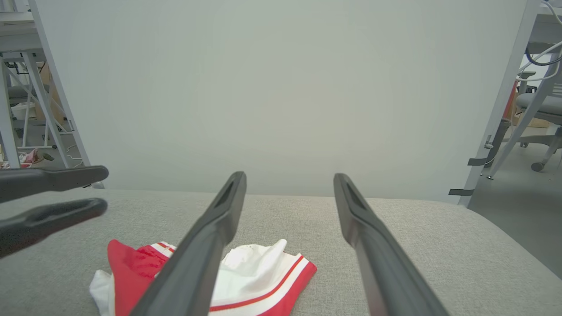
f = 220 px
How far away does the surface at (65, 154) sit from the point where this was shot (mm)?
Somewhere near 1260 mm.
How far does the camera sit from the garment near (259, 276) (mm)?
221 mm or so.
What is the Euclidean distance between the pale partition wall near (265, 87) and the garment near (259, 276) (mm)?
447 mm
The surface at (65, 154) is how far from the surface at (113, 228) (mm)?
About 1366 mm.
Range to the pale partition wall near (265, 87) (mm)?
Close to 555 mm.
If I'm looking through this camera, how far away is the surface at (258, 85) (mm)?
Around 556 mm.
